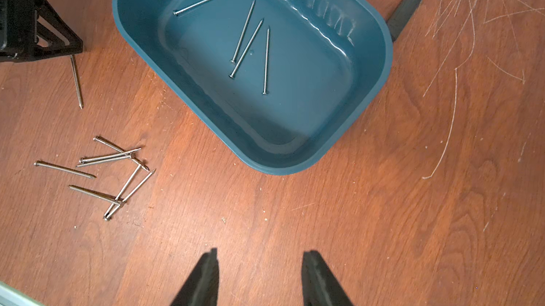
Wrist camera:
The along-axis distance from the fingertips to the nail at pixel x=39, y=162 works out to 172 mm.
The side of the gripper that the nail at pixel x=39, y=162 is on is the left.
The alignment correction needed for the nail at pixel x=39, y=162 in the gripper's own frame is 263 mm to the left and 71 mm down.
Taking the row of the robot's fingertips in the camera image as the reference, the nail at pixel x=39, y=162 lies above it.
